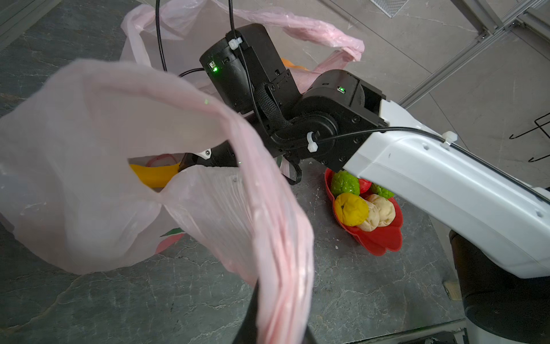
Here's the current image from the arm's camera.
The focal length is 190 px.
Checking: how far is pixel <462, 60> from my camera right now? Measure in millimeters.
The camera is 706 mm from pixel <462, 60>.

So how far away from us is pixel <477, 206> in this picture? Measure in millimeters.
The camera is 148 mm from pixel <477, 206>.

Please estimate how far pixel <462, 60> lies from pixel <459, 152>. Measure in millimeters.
It comes to 857 mm.

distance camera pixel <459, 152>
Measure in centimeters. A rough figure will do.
That's 15 cm.

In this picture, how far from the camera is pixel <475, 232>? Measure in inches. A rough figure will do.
The camera is 6 in from pixel <475, 232>.

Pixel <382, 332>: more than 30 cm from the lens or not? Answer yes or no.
Yes.

